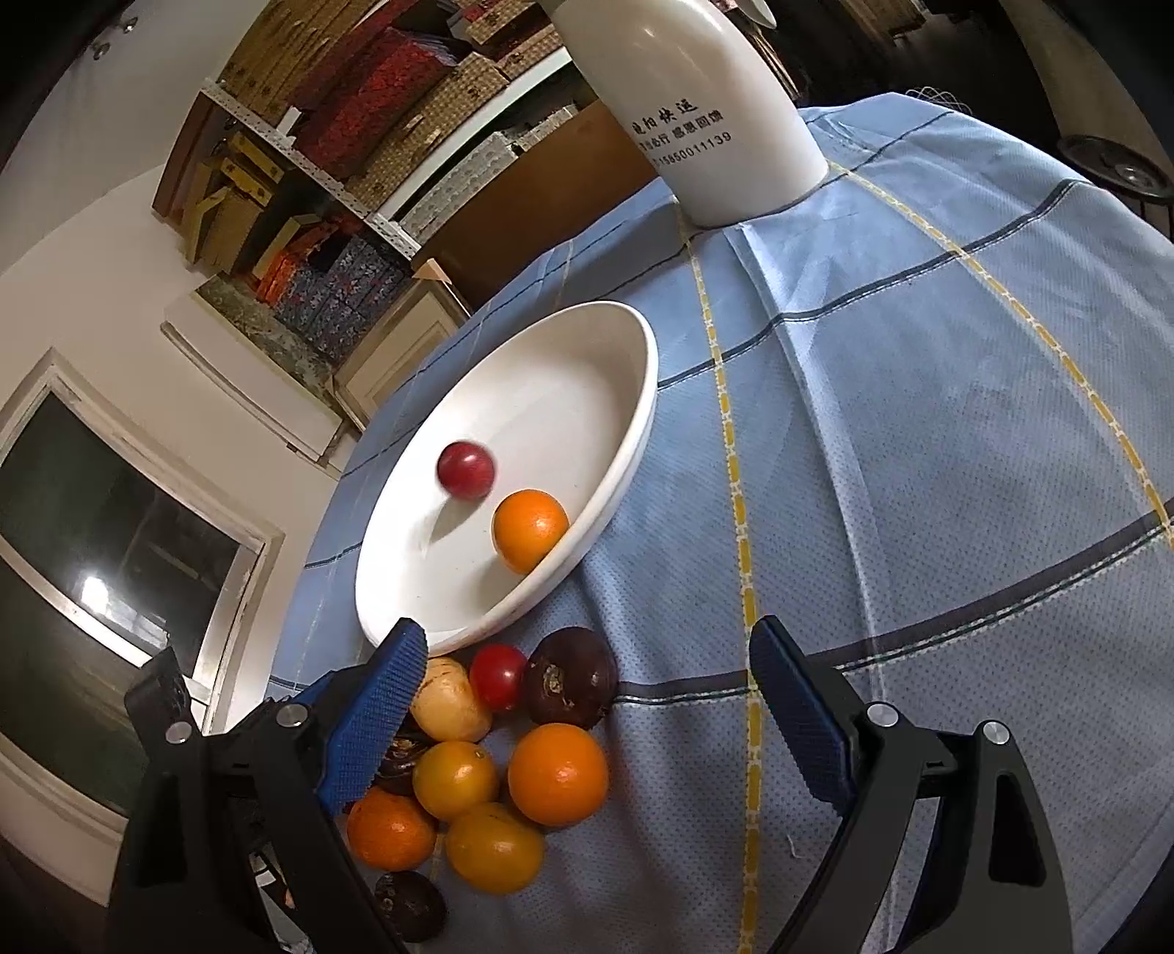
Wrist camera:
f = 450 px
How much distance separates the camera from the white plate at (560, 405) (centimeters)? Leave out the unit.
29.4
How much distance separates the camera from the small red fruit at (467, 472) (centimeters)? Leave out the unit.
27.2
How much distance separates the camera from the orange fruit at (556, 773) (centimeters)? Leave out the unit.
12.5
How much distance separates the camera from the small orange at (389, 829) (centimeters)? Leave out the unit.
15.0
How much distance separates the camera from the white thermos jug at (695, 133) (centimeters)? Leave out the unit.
23.9
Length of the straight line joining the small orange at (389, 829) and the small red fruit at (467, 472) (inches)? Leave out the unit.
8.2
